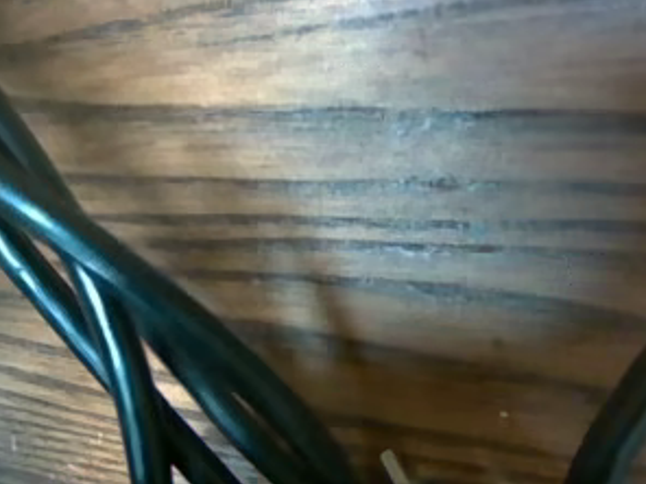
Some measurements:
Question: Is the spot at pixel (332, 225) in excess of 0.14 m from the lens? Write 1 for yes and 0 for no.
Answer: 0

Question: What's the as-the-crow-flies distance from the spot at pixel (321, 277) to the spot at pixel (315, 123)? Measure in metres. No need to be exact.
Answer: about 0.02 m

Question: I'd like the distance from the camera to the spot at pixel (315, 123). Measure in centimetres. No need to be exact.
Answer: about 10 cm

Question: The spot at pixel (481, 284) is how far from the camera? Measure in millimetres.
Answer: about 93 mm

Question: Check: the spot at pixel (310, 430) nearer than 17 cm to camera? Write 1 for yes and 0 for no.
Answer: 1

